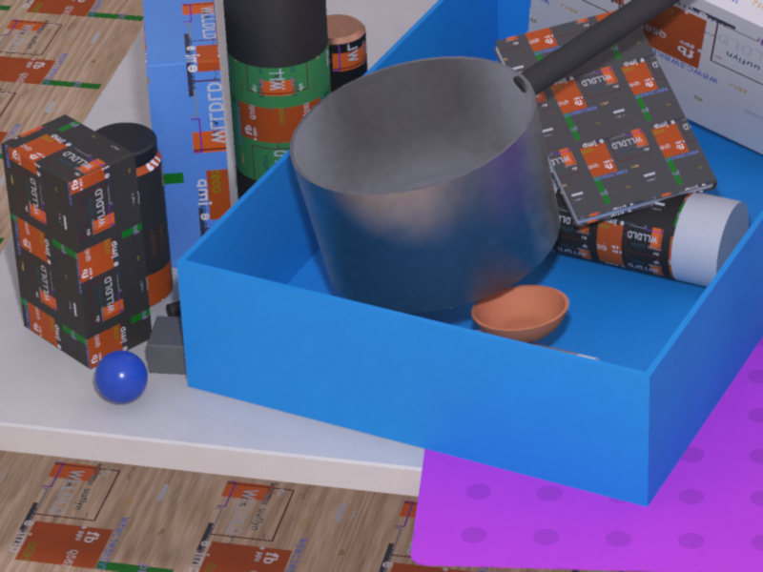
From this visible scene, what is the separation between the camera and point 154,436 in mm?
2305

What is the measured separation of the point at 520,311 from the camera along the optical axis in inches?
91.93

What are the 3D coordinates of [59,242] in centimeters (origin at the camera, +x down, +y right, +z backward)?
(-3.5, -25.8, -233.8)

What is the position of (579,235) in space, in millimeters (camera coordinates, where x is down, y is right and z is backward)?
(-42, 166, -2446)

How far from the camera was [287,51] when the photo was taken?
2.47 metres

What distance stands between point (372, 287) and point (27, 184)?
0.961ft

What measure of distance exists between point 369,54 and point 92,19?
147.6 centimetres

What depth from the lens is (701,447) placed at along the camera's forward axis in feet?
7.42

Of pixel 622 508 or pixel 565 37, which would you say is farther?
pixel 565 37

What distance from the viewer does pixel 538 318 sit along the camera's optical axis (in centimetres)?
232.5

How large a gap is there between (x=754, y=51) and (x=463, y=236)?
1.222 ft

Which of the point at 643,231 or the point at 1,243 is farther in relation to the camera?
the point at 1,243

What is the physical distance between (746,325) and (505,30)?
0.55 m

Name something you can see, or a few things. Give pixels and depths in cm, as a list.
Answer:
- block (166, 347): 236.1 cm
- ball (121, 377): 231.7 cm

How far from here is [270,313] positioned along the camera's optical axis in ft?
7.47

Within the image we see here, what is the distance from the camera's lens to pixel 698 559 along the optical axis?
7.045ft

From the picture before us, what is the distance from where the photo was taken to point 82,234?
2320mm

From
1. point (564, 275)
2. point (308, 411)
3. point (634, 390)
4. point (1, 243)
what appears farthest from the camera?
point (1, 243)
